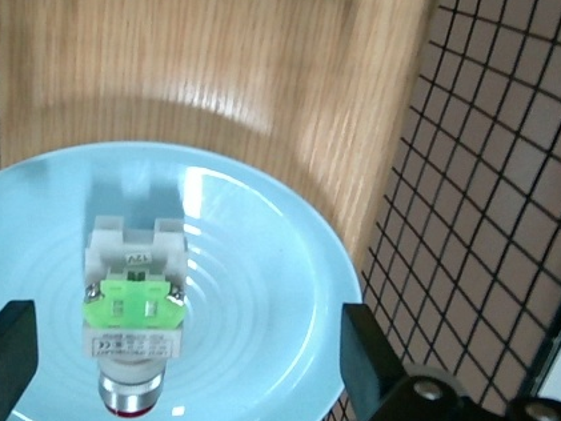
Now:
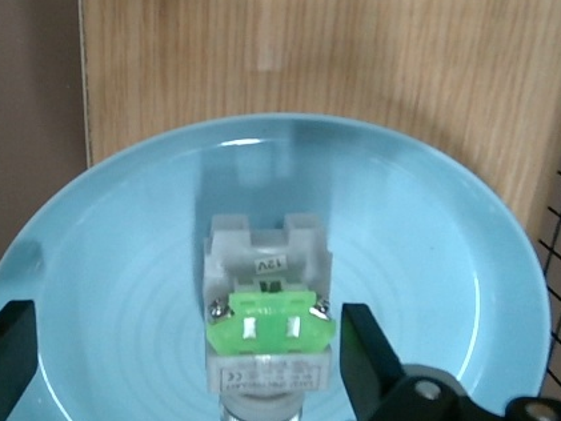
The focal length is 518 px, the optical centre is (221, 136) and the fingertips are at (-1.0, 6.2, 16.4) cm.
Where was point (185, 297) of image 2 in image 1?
[75, 279]
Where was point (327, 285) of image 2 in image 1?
[183, 277]
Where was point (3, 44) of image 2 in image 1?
out of view
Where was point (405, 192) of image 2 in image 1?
[256, 208]
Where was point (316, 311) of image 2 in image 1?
[171, 297]
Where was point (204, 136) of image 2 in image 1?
[93, 154]
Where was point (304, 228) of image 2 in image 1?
[168, 232]
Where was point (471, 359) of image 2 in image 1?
[309, 339]
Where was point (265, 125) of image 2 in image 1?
[144, 151]
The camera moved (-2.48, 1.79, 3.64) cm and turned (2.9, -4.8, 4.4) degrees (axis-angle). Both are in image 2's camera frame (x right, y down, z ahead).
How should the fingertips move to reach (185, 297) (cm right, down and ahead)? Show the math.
Match in image 1: (75, 279)
Lens distortion: small
Corrected for the turn = (75, 279) rotated by (-2.9, 4.8, -4.4) degrees = (131, 314)
Disparity in x = 131 - 185 = -54 px
Pixels from centre = 131 - 221 = -90 px
Depth = (focal length · move right - pixels from centre · move ahead) / disparity = (518 · (-2.48) - (-90) · 3.64) / (-54) = (-1284.64 - (-327.6)) / (-54) = -957.04 / (-54) = 17.7 cm
Right of the camera = (x - centre x) · depth / focal length = (185 - 221) · 17.7 / 518 = -1.2 cm
Down from the camera = (y - centre y) · depth / focal length = (297 - 136) · 17.7 / 518 = 5.5 cm
Offset = (right, down, depth) - fingertips = (-1.2, 5.5, 17.7) - (-1.0, 6.2, 16.4) = (-0.2, -0.7, 1.3) cm
If I closed now, would that point be between the fingertips? maybe
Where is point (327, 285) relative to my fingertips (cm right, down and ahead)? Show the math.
Match in image 1: (183, 277)
Lens distortion: small
Corrected for the turn = (183, 277) rotated by (-2.9, 4.8, -4.4) degrees = (238, 306)
Disparity in x = 238 - 327 = -89 px
Pixels from centre = 238 - 221 = 17 px
Depth = (focal length · move right - pixels from centre · move ahead) / disparity = (518 · (-2.48) - 17 · 3.64) / (-89) = (-1284.64 - 61.88) / (-89) = -1346.52 / (-89) = 15.1 cm
Right of the camera = (x - centre x) · depth / focal length = (327 - 221) · 15.1 / 518 = 3.1 cm
Down from the camera = (y - centre y) · depth / focal length = (285 - 136) · 15.1 / 518 = 4.3 cm
Offset = (right, down, depth) - fingertips = (3.1, 4.3, 15.1) - (-1.0, 6.2, 16.4) = (4.1, -1.9, -1.3) cm
If I closed now, would that point be between the fingertips? no
